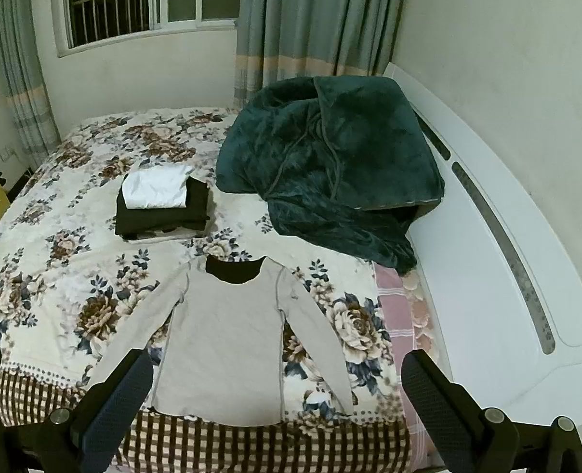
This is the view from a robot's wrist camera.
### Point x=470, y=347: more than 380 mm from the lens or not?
yep

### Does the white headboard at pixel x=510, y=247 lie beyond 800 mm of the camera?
nope

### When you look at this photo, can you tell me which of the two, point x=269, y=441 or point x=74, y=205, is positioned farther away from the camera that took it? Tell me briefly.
For point x=269, y=441 versus point x=74, y=205, the deeper object is point x=74, y=205.

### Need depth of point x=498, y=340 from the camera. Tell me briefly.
The depth of point x=498, y=340 is 501 mm.

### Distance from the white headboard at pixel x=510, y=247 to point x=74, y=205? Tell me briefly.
From point x=74, y=205 to the white headboard at pixel x=510, y=247 it is 1231 mm.

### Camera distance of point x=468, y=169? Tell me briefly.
From the viewpoint of this photo, point x=468, y=169 is 689 mm away.

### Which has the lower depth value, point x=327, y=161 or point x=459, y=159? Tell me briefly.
Measured from the camera, the closer of point x=327, y=161 and point x=459, y=159 is point x=459, y=159.

